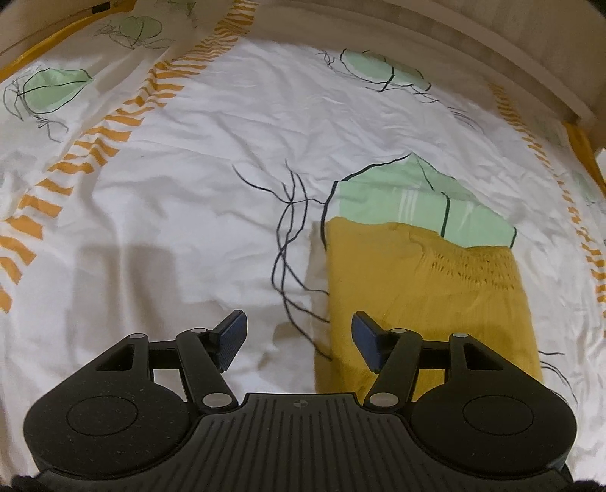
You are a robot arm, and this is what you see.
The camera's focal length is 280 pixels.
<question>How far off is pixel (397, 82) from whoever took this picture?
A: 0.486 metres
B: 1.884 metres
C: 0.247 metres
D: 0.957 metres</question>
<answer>A</answer>
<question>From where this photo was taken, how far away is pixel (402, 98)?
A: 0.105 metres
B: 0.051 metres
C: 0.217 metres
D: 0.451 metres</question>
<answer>D</answer>
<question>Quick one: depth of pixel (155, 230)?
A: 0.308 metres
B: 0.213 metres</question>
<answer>B</answer>
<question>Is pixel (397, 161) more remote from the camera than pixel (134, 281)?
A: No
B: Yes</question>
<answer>B</answer>
